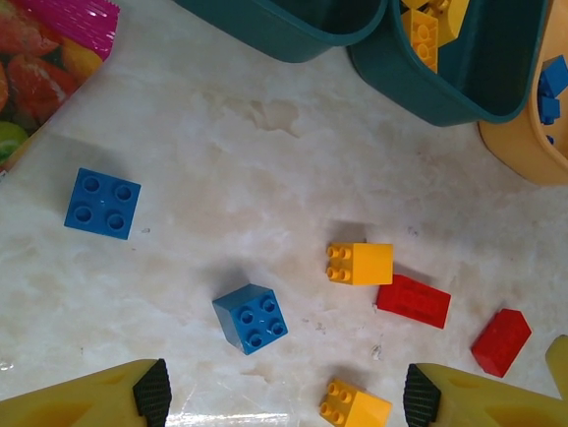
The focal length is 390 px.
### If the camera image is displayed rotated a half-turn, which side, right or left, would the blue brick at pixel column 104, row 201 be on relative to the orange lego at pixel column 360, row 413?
right

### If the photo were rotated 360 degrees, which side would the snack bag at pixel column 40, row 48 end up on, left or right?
left

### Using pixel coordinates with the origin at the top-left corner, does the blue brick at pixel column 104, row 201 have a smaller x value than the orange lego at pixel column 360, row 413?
yes

